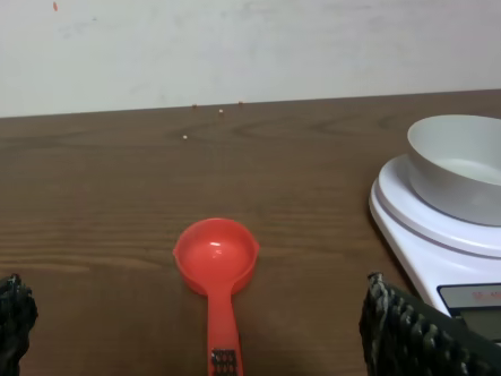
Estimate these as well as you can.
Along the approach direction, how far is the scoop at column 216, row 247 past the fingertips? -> Approx. 17.8 cm
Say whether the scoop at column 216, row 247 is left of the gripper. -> No
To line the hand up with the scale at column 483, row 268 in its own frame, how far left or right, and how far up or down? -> Right: 20.5 cm / down: 10.6 cm
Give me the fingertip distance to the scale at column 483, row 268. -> Approx. 26.8 cm
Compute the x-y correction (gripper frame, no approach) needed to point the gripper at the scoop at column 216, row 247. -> Right: 1.3 cm / down: 11.9 cm
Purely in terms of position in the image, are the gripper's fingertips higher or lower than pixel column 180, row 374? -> Higher
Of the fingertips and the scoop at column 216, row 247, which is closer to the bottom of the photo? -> The fingertips
